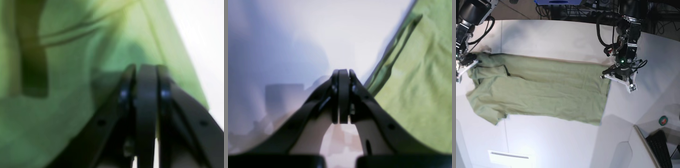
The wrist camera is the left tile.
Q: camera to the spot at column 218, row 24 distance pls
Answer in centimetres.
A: 14cm.
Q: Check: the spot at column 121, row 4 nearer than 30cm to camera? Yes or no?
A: Yes.
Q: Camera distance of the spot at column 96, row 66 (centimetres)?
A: 13cm.
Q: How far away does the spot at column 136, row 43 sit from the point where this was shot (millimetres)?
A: 127mm.
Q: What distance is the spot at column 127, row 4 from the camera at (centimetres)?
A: 12cm.
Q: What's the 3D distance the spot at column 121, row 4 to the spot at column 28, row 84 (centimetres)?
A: 6cm.
